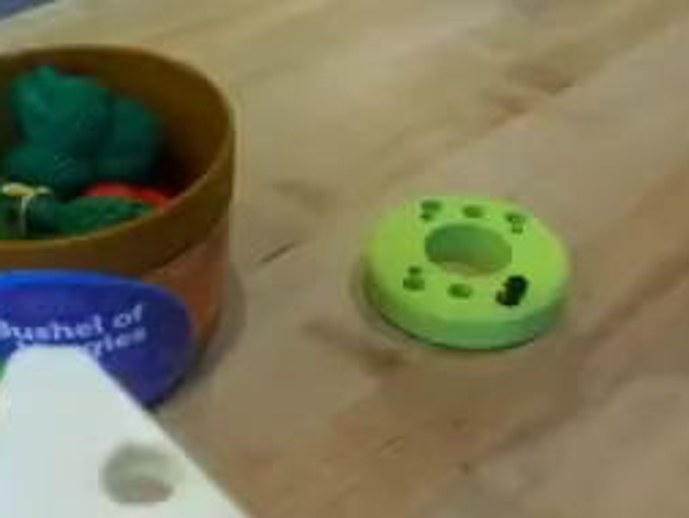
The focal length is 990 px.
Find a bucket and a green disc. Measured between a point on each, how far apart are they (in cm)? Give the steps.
Bucket: at (113, 293), depth ≈ 33.2 cm
Green disc: at (464, 257), depth ≈ 45.2 cm
Offset across the image ≈ 14.2 cm
Depth offset = 45.2 - 33.2 = 12.0 cm
Straight-line distance = √(offset across the image² + depth offset²) = √(14.2² + 12.0²) = 18.6 cm
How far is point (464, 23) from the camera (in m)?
0.650
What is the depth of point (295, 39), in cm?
63.7
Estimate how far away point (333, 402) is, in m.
0.389
